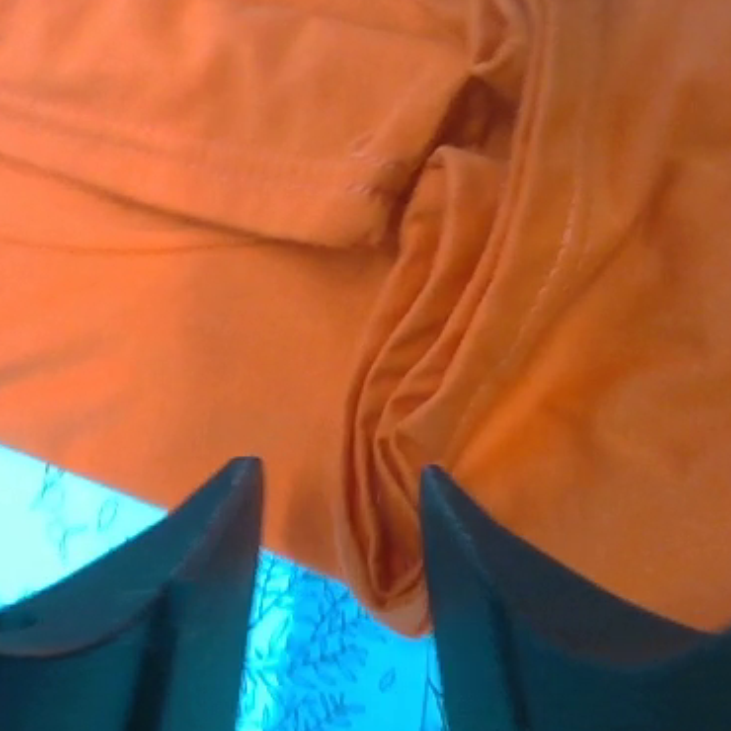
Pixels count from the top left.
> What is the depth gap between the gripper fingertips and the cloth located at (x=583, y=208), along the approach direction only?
4 cm
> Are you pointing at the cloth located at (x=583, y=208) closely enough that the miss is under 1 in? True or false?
false
